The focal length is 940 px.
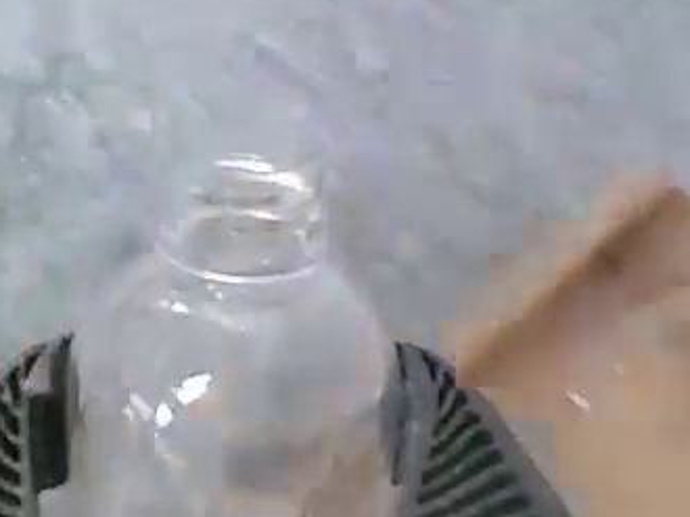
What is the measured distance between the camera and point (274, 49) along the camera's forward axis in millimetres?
309

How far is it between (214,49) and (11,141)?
7.2cm

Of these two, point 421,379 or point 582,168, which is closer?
point 421,379

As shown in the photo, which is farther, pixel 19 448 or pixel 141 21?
pixel 141 21

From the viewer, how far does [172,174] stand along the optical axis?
284 millimetres

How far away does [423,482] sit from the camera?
0.109m

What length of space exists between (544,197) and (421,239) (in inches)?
1.82

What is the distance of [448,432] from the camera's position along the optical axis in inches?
4.63

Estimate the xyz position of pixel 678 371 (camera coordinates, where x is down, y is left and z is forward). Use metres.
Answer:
(0.035, -0.103, 0.304)

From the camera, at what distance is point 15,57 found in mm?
287

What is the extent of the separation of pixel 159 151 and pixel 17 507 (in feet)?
0.650

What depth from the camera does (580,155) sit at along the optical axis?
1.054ft

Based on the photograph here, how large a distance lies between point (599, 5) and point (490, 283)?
12.4 centimetres

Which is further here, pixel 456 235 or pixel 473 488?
pixel 456 235

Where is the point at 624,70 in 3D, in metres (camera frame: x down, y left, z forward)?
(-0.067, -0.098, 0.340)

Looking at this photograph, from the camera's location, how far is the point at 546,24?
34.0cm

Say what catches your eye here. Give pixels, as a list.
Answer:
- clear bottle [239, 388]

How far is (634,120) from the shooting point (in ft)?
1.092
